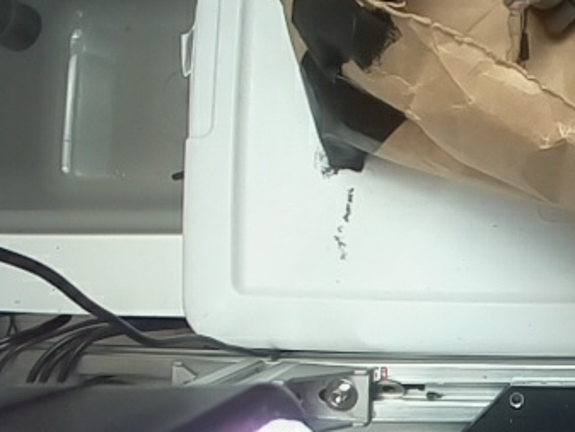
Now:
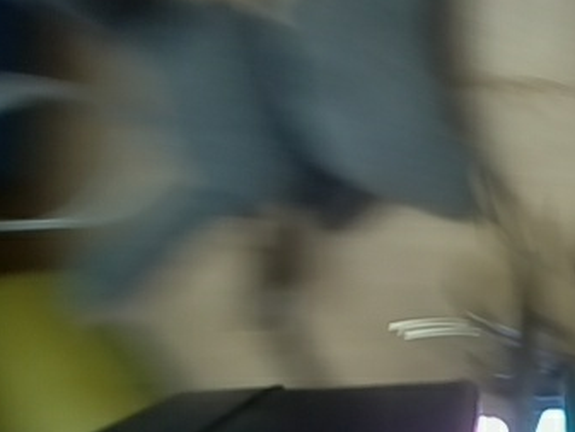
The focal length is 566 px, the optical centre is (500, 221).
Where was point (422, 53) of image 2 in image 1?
out of view
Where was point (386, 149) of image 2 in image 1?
out of view
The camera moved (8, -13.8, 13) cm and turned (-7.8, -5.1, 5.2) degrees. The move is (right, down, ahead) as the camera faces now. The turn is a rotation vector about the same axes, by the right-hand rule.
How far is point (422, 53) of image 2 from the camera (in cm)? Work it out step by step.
Match in image 1: out of view, so can't triangulate
Depth ~ 11.2 cm
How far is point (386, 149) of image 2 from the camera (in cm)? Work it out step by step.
Match in image 1: out of view, so can't triangulate
Depth ~ 11.0 cm
